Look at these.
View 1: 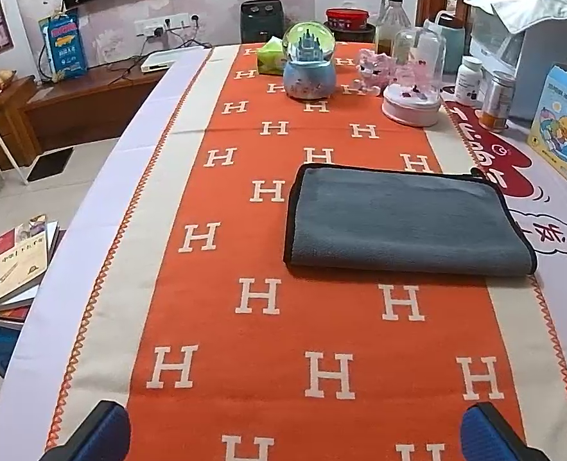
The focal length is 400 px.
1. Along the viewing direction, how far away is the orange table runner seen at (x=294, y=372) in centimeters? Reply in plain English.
34.7 centimeters or so.
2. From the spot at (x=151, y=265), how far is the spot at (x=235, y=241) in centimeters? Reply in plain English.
Straight line: 10.5 centimeters.
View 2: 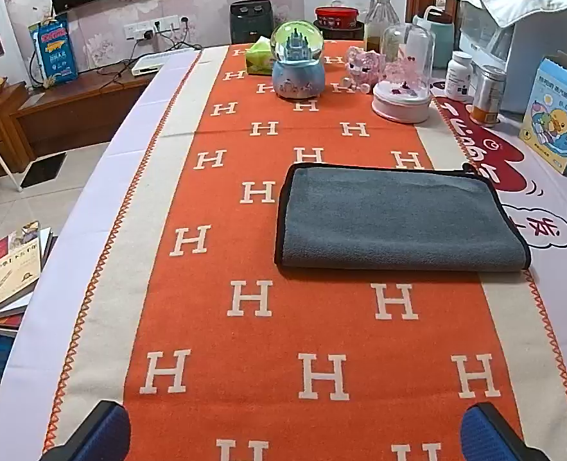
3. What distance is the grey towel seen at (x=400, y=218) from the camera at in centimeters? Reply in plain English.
That's 47.2 centimeters.
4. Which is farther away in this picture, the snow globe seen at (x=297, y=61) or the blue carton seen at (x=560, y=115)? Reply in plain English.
Probably the snow globe.
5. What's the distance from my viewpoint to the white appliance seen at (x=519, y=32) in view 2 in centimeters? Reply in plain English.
Roughly 57.8 centimeters.
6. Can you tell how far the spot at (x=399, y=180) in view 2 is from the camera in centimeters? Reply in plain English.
Roughly 52.7 centimeters from the viewpoint.
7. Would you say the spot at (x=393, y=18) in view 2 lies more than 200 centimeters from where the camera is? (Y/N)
N
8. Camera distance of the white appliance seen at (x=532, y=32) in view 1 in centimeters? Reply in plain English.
56.6 centimeters, roughly.
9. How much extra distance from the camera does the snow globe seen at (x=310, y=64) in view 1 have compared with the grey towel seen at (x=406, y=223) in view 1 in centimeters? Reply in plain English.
Close to 23.2 centimeters.
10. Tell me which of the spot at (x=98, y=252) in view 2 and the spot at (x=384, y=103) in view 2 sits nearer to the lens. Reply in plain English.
The spot at (x=98, y=252) in view 2 is closest.
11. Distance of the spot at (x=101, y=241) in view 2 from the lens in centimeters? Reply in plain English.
About 48.9 centimeters.
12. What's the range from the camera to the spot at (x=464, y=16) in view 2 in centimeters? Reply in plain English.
About 77.5 centimeters.
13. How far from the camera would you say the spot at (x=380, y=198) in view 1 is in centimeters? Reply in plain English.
50.2 centimeters, roughly.
